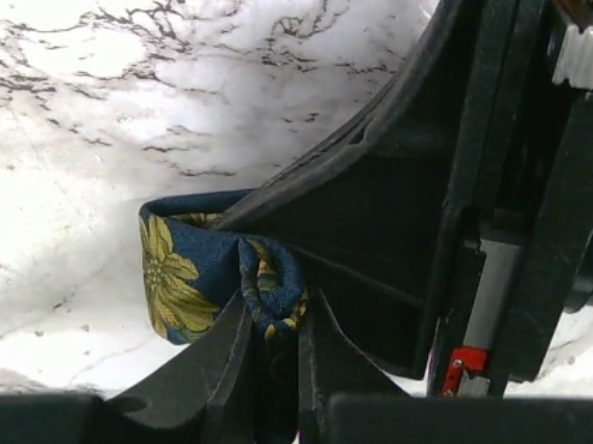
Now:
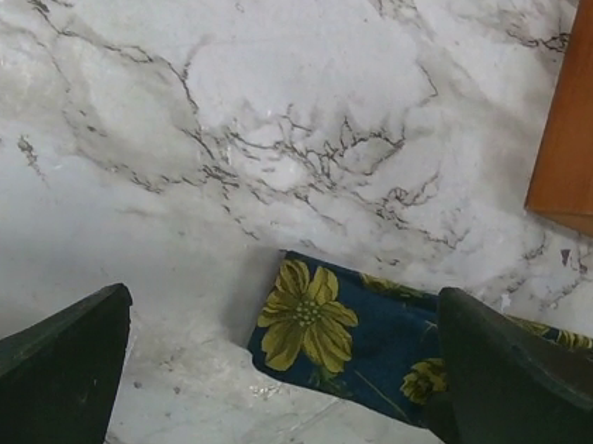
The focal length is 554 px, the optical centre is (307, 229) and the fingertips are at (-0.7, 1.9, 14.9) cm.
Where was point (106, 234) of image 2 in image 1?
out of view
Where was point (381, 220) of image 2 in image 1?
[272, 69]
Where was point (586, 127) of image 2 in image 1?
out of view
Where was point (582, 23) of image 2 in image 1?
out of view
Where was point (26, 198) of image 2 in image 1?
out of view
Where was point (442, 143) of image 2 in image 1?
out of view
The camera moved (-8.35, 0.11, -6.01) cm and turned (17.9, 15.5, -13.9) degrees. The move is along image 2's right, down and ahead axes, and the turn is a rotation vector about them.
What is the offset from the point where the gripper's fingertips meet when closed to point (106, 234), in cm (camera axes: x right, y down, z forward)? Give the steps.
In image 1: out of view, so can't triangulate
Depth by eye: about 18.5 cm
Right of the camera = (x - centre x) * depth / focal length = (106 - 307) * 18.5 / 554 = -6.7 cm
Down from the camera = (y - centre y) * depth / focal length = (234 - 229) * 18.5 / 554 = 0.2 cm
Offset = (right, down, depth) - fingertips = (-6.7, 0.2, 18.5) - (-0.7, 1.9, 14.9) = (-6.0, -1.7, 3.6) cm
Would closing now pinch that exact spot? no
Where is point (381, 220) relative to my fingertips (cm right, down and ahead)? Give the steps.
In image 1: (272, 69)
Lens distortion: small
Corrected for the turn = (272, 69) rotated by (-17.9, -15.5, 13.9) degrees = (140, 220)
Shift in x = 140 - 381 = -241 px
Pixels from centre = 140 - 307 = -167 px
Depth = (focal length * move right - pixels from centre * move ahead) / shift = (554 * (-8.35) - (-167) * (-6.01)) / (-241) = (-4625.9 - 1003.67) / (-241) = -5629.57 / (-241) = 23.4 cm
Right of the camera = (x - centre x) * depth / focal length = (381 - 307) * 23.4 / 554 = 3.1 cm
Down from the camera = (y - centre y) * depth / focal length = (220 - 229) * 23.4 / 554 = -0.4 cm
Offset = (right, down, depth) - fingertips = (3.1, -0.4, 23.4) - (-0.7, 1.9, 14.9) = (3.8, -2.3, 8.5) cm
Would closing now pinch that exact spot? no
